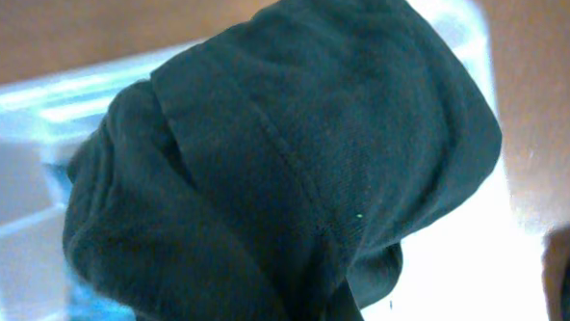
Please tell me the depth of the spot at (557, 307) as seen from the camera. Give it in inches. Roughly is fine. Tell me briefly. Measured from the camera, the spot at (557, 307) is 12 in away.
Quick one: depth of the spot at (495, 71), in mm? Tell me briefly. The spot at (495, 71) lies at roughly 300 mm from the camera.
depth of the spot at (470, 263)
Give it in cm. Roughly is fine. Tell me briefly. From the lens, the spot at (470, 263) is about 32 cm away.
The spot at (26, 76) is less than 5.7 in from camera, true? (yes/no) No
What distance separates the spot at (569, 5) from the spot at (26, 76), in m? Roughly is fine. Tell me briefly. The straight-line distance between the spot at (569, 5) and the spot at (26, 76) is 0.54 m.
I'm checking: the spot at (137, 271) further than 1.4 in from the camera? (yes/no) Yes
